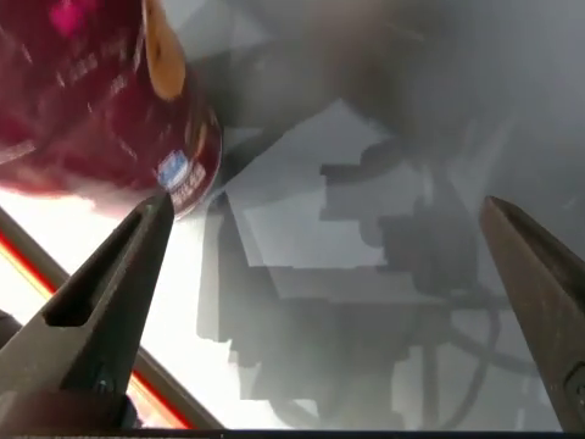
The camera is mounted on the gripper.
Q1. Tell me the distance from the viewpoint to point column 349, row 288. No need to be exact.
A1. 17 cm

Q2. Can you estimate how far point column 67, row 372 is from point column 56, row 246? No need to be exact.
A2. 12 cm

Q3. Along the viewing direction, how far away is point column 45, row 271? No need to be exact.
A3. 16 cm

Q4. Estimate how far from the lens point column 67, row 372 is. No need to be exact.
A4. 7 cm

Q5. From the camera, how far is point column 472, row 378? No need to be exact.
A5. 17 cm

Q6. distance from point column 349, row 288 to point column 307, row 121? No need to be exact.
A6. 8 cm

